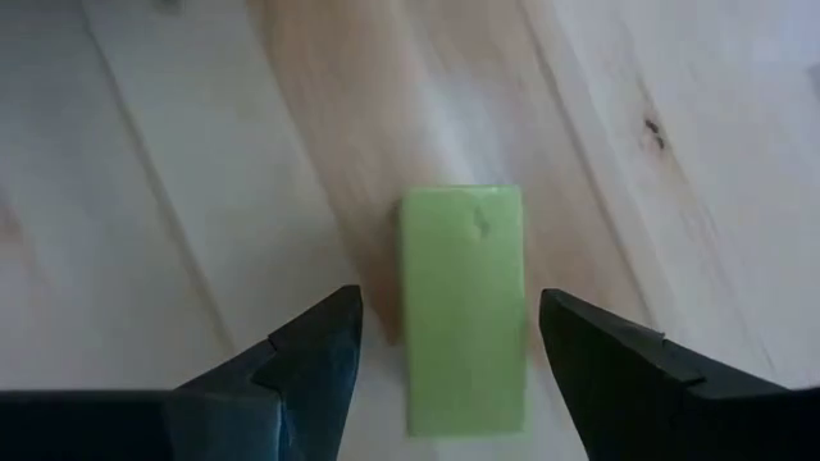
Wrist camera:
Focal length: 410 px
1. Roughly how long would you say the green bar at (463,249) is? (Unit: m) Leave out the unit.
0.059
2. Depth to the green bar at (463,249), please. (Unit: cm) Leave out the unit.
9.8
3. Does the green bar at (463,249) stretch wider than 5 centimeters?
no
